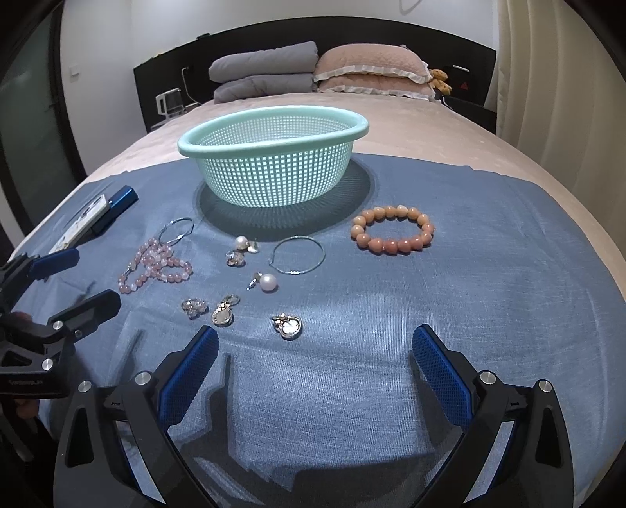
The z-distance from the camera to the spot at pixel (240, 149) is 16 cm.
Looking through the camera, the spot at pixel (139, 381) is about 6 cm away.
The extra depth of the spot at pixel (318, 177) over the spot at pixel (382, 372) is 9 cm.
Seen from the camera, the spot at pixel (497, 334) lies at a depth of 12 cm.
